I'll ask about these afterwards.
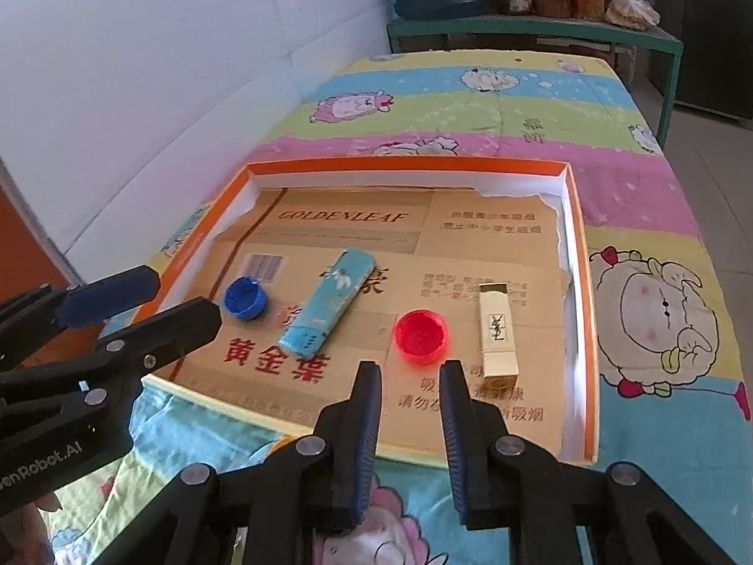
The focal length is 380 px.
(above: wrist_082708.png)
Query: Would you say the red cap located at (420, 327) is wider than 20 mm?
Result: Yep.
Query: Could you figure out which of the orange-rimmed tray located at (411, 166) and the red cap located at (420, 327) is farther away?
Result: orange-rimmed tray
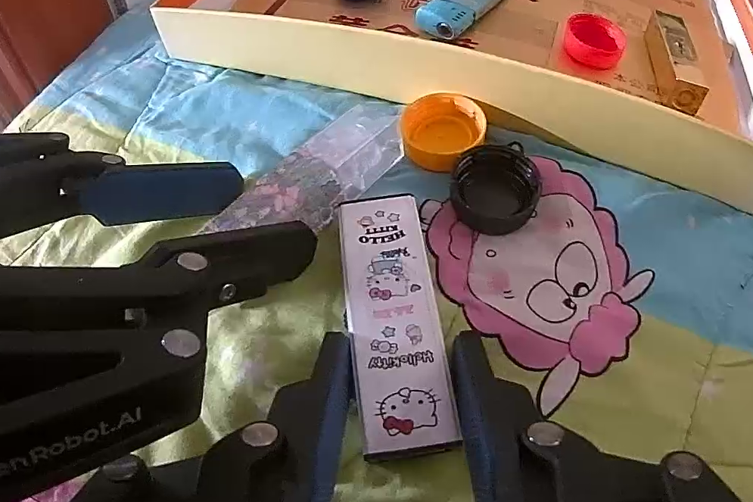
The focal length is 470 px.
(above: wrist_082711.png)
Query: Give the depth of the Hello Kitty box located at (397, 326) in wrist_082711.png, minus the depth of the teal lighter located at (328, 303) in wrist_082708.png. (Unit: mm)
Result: -113
